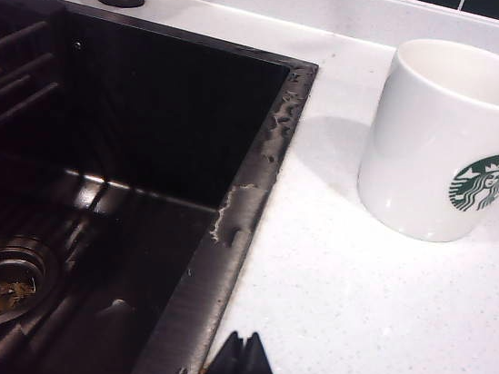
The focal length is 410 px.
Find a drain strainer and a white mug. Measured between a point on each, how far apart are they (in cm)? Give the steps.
Drain strainer: pixel (24, 267), depth ≈ 42.3 cm
White mug: pixel (467, 121), depth ≈ 19.1 cm
Difference in the image plane ≈ 36.8 cm
Depth difference = 42.3 − 19.1 = 23.2 cm
Total distance = √(difference in the image plane² + depth difference²) = √(36.8² + 23.2²) = 43.5 cm
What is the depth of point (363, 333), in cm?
19.0
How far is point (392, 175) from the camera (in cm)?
23.1
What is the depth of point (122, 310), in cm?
39.8
